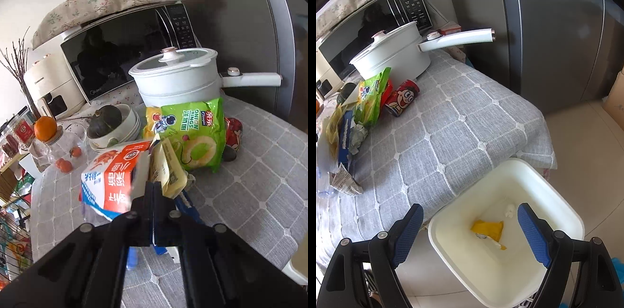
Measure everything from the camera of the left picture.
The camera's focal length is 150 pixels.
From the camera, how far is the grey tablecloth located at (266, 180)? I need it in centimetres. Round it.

21 cm

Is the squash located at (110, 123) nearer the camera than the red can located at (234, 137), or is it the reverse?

The red can

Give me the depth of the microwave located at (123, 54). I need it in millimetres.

391 mm

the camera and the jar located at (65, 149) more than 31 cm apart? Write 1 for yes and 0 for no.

1

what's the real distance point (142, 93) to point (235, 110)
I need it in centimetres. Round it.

27 cm

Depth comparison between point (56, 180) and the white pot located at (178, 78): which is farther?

Point (56, 180)

